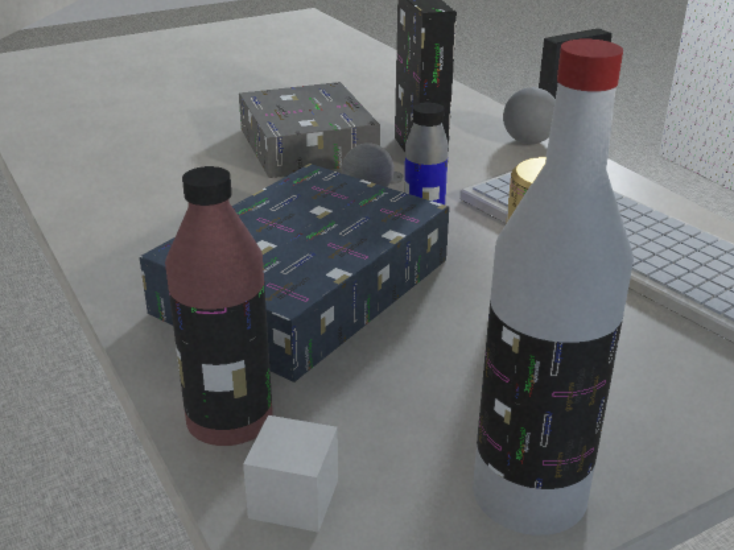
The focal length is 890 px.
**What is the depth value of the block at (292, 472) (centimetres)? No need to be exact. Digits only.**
54

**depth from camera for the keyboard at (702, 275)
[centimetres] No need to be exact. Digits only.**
80

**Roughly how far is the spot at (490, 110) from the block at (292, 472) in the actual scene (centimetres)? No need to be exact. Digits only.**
77

